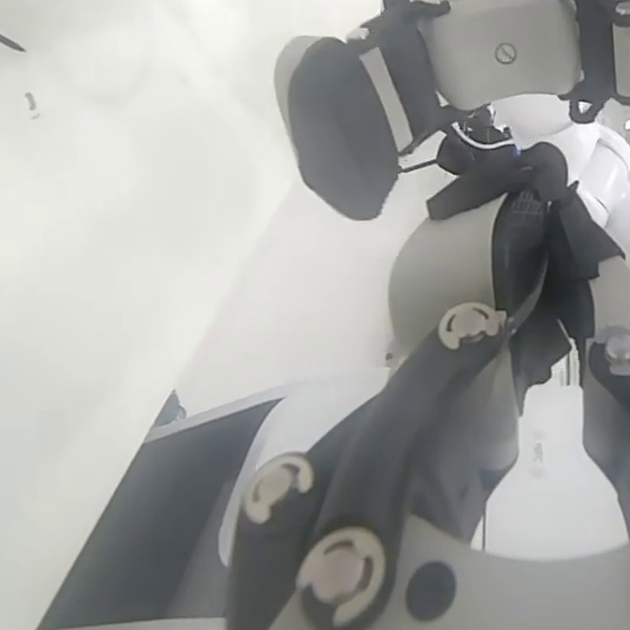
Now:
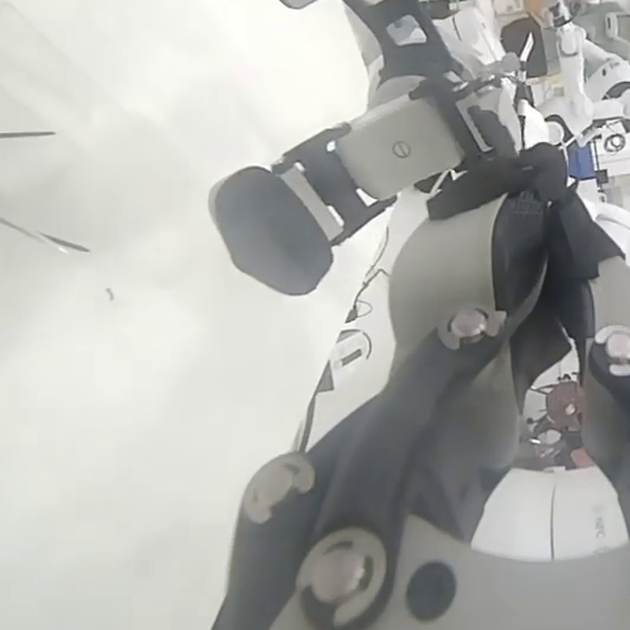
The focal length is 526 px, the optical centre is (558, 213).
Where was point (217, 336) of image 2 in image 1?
[159, 180]
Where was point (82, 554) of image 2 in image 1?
out of view
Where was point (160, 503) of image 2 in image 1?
[74, 368]
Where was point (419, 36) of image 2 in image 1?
out of view
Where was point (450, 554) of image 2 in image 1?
on the gripper
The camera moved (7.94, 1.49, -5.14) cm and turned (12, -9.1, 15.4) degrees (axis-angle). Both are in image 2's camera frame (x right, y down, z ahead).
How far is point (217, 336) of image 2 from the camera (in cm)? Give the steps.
In image 1: (159, 180)
Lens distortion: small
With the camera's turn undone = (159, 180) rotated by (-12, 9.1, -15.4) degrees = (287, 377)
Parallax in x = 287 − 217 = 70 px
Pixels from centre = 287 − 558 = -271 px
Depth = (focal length × move right − pixels from centre × move ahead) / parallax = (526 × 7.94 − (-271) × (-5.14)) / 70 = (4176.44 − 1392.94) / 70 = 2783.5 / 70 = 39.8 cm
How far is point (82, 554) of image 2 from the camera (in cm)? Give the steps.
In image 1: out of view, so can't triangulate
Depth by eye ≈ 28.0 cm
